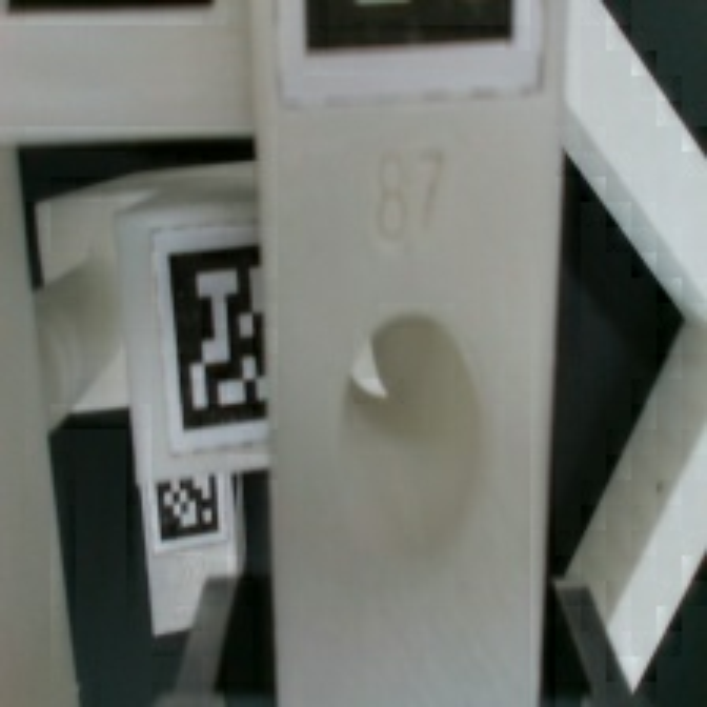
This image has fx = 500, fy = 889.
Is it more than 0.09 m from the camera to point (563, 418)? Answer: Yes
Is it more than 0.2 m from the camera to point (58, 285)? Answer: No
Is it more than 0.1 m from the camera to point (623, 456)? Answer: Yes
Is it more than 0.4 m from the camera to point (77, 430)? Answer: No
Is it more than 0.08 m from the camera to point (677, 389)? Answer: Yes
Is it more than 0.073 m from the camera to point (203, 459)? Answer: Yes
